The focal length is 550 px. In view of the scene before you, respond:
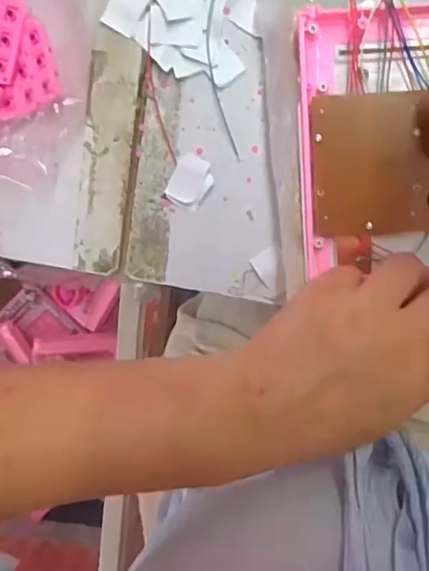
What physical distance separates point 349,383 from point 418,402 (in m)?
0.033

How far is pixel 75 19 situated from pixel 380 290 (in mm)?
239

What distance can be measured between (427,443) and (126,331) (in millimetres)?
368

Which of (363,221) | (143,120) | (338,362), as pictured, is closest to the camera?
(338,362)

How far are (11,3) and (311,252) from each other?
22.4cm

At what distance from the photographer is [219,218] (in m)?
0.345

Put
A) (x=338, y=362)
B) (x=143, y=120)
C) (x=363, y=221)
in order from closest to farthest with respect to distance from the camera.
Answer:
(x=338, y=362) → (x=363, y=221) → (x=143, y=120)

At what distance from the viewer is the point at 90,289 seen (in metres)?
0.863

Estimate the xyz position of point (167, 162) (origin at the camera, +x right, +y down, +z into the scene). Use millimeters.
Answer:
(-27, -77, 346)

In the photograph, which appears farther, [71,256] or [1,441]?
[71,256]

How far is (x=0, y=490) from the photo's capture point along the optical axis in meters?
0.266

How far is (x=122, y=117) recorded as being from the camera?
0.335 meters

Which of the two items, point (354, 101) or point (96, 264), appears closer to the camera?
point (354, 101)

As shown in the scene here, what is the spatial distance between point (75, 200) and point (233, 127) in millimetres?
107

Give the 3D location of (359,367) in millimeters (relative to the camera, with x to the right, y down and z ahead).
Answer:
(67, 37, 246)

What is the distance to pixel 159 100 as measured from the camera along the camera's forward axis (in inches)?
13.29

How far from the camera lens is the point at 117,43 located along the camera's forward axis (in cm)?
33.0

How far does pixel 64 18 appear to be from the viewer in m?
0.333

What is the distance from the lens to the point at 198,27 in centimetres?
32.1

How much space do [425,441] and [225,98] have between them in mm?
274

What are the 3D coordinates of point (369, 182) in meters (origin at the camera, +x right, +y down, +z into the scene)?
(0.083, -0.055, 0.281)

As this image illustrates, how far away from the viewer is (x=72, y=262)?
1.170 feet

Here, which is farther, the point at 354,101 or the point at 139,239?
the point at 139,239
